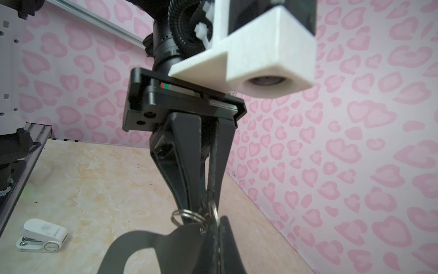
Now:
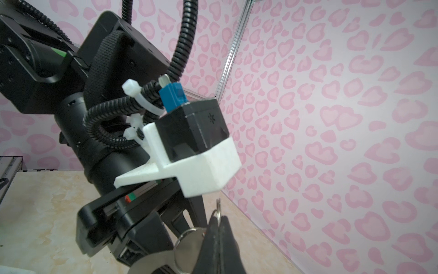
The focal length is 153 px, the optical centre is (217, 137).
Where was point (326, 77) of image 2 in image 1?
[359, 69]
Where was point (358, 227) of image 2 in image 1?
[375, 230]
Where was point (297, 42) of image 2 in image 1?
[330, 28]
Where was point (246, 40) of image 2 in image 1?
hidden
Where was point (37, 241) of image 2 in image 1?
[66, 202]
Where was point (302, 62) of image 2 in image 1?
[333, 51]
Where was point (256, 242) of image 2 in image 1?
[264, 231]
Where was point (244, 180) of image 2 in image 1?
[256, 171]
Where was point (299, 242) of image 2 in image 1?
[308, 237]
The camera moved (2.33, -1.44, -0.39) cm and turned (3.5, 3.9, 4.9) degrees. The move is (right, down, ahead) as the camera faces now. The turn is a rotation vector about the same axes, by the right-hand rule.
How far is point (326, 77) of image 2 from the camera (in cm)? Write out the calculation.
Same point in image 1: (359, 69)
Lens distortion: small
Without the rotation = (359, 69) rotated by (-3.5, -3.9, -4.9) degrees = (332, 73)
Shift in x = 332 - 326 = 6 px, too small to triangulate
Estimated depth ≈ 56.9 cm
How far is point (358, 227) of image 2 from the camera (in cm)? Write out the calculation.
Same point in image 1: (375, 230)
Lens distortion: small, but non-square pixels can throw off triangulation
Estimated depth ≈ 45.8 cm
